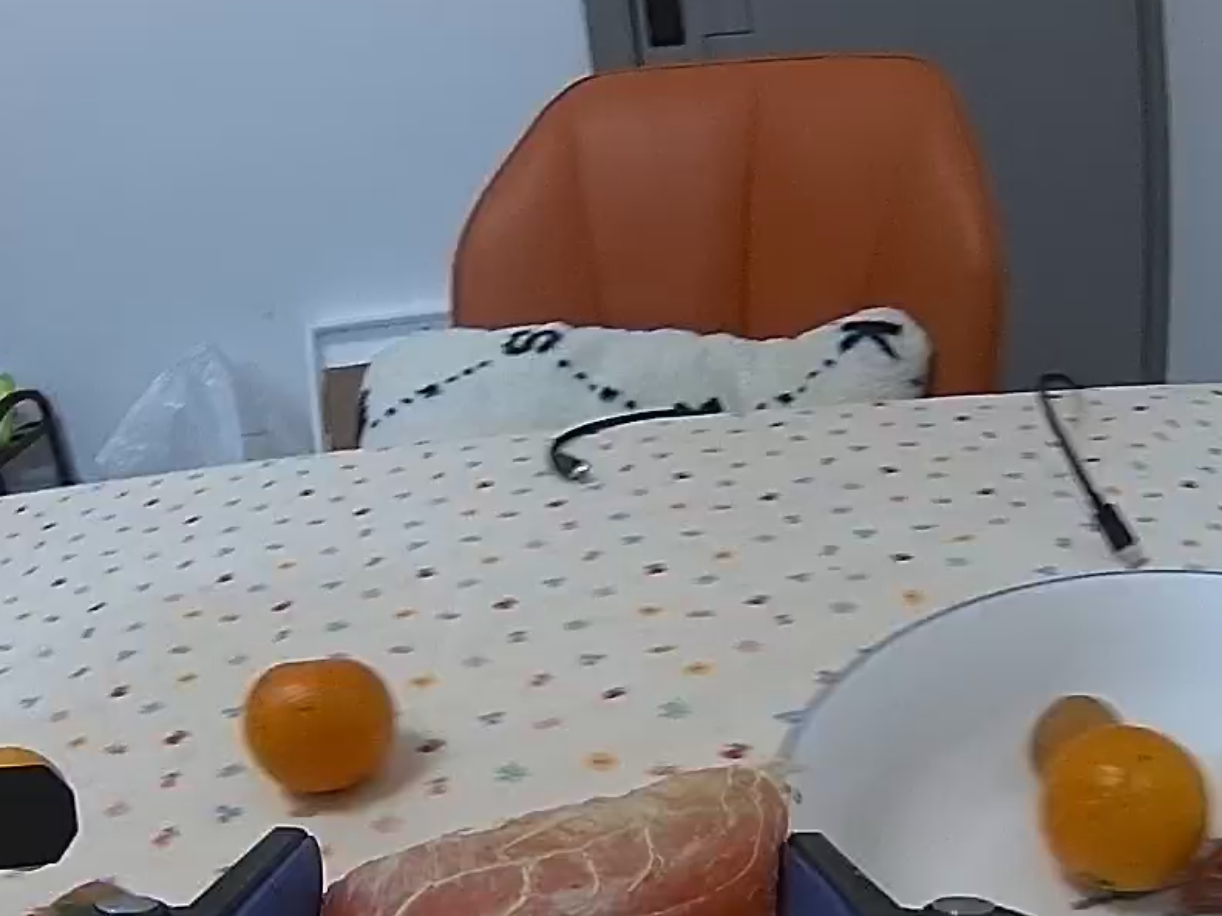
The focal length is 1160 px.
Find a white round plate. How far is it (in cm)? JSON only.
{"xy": [953, 779], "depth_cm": 26.4}
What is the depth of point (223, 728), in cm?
35.9
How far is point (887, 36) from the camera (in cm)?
152.1
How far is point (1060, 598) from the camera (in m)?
0.289
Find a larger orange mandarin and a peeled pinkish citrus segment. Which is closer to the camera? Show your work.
Larger orange mandarin: at (320, 725), depth ≈ 30.4 cm
Peeled pinkish citrus segment: at (552, 902), depth ≈ 12.3 cm
Compare the depths: 12.3 < 30.4
Closer: peeled pinkish citrus segment
